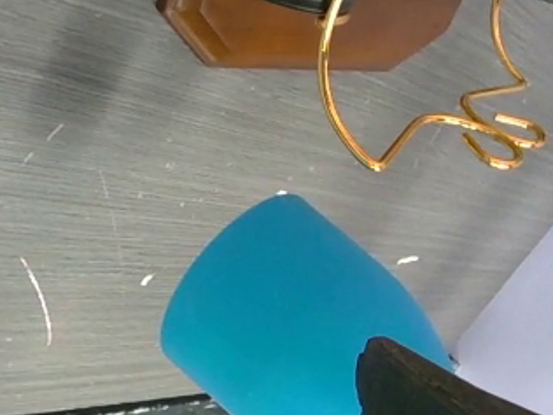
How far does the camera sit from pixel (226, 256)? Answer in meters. ~0.234 m
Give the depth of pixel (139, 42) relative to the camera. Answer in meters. ~0.318 m
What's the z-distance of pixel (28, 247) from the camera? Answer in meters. ~0.344 m
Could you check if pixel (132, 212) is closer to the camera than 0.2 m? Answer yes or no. no
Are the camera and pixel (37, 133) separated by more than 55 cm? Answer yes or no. no
